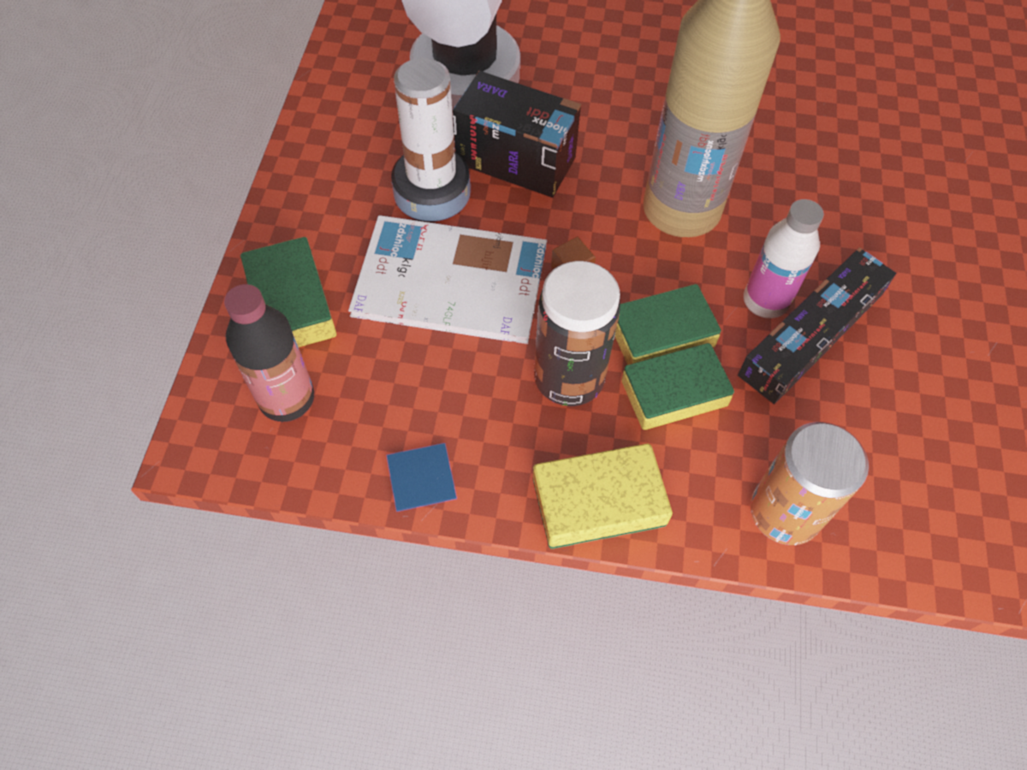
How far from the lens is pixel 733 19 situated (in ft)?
2.44

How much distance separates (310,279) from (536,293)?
228 mm

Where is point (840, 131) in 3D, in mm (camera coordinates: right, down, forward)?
(386, -299, 1047)

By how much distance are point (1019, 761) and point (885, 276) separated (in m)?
1.03

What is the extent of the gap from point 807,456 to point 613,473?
172 mm

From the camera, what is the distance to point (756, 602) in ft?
5.18

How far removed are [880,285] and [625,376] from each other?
0.28m

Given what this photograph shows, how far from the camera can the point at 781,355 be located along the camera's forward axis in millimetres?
849

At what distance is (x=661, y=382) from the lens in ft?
2.77

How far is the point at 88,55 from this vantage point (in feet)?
7.33

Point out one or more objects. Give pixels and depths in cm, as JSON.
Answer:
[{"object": "sponge", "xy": [291, 287], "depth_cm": 88.3}, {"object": "box", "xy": [516, 133], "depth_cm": 92.9}]

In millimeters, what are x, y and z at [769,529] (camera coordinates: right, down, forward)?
(226, 127, 784)

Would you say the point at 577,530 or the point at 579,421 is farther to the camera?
the point at 579,421

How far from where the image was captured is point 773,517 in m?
0.77

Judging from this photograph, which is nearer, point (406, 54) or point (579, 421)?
point (579, 421)

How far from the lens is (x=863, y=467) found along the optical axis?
0.70 metres

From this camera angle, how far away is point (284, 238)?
37.72 inches

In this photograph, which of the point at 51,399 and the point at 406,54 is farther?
the point at 51,399
